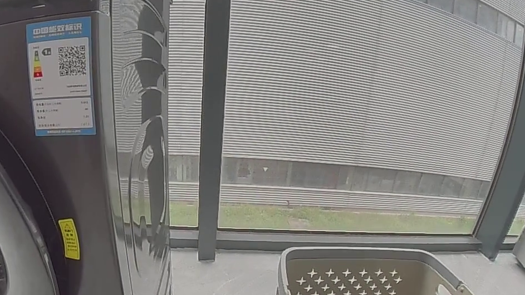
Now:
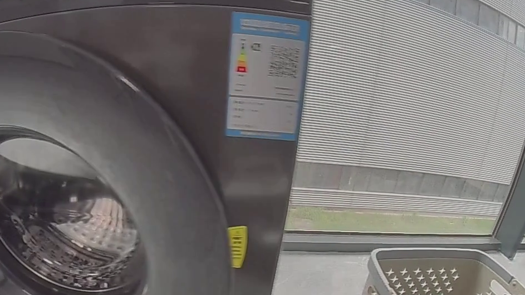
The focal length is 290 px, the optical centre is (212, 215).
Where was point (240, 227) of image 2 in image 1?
[68, 220]
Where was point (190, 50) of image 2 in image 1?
[0, 65]
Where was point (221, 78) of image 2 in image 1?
[26, 84]
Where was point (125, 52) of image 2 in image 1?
out of view
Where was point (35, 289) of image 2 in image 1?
out of view
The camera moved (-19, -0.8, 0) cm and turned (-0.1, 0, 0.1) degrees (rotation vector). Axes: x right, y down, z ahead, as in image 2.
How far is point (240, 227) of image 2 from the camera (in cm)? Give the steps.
Match in image 1: (68, 220)
Lens distortion: too large to triangulate
Estimated depth ≈ 30.7 cm
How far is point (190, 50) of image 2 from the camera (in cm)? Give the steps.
Match in image 1: (0, 65)
Lens distortion: too large to triangulate
Estimated depth ≈ 22.7 cm
